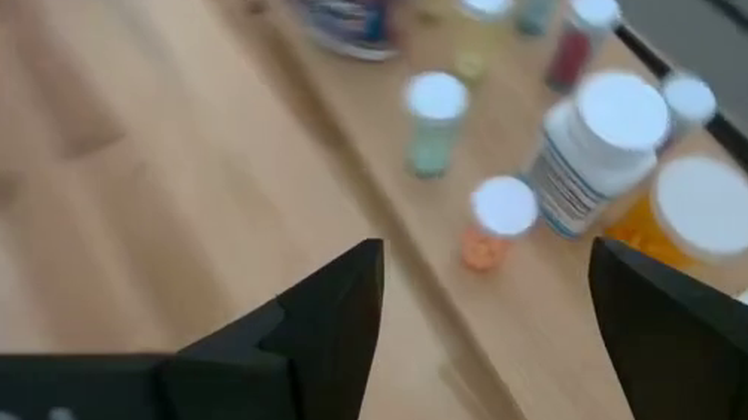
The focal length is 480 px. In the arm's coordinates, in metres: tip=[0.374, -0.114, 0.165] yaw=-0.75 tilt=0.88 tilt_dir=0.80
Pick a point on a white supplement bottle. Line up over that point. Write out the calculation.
White supplement bottle: pixel (605, 124)
Spot straight below the gripper: (455, 375)
Offset right in the image ≈ 0.054 m
Offset up in the image ≈ 0.076 m
Image right, in the arm's axes = (cos(yaw), sin(yaw)) = (cos(-0.75), sin(-0.75)) = (0.732, -0.682)
Image up, in the arm's axes = (-sin(yaw), cos(yaw)) = (0.682, 0.732)
Move = offset right × image right + offset up × image up = 0.054 × (0.732, -0.682) + 0.076 × (0.682, 0.732) = (0.091, 0.019) m
New position = tip + move = (0.374, -0.114) + (0.091, 0.019) = (0.465, -0.095) m
Length of the move = √(0.091² + 0.019²) = 0.093 m
Lined up already (within 0.02 m)? 0.093 ≥ 0.02, so no
